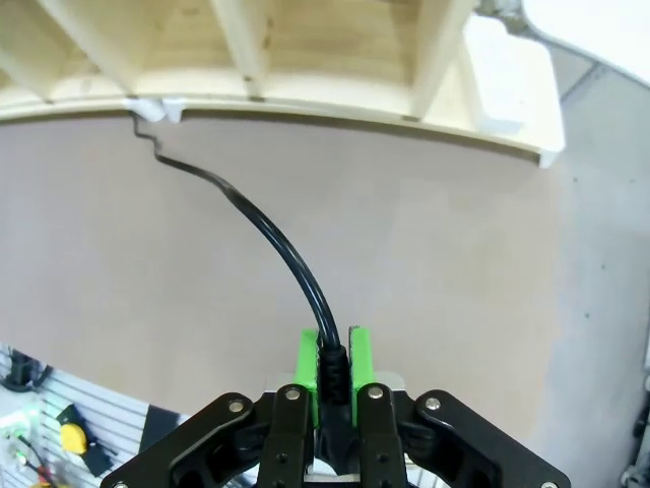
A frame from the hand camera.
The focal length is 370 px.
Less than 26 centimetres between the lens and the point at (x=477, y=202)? No
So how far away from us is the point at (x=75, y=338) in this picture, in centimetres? Depth: 44.6 centimetres.
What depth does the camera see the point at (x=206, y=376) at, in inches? Maybe 17.2 inches.
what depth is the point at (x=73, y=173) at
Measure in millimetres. Roughly 483 millimetres.
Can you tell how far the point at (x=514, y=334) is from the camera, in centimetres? It's about 43.3 centimetres away.
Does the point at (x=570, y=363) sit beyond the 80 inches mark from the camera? No
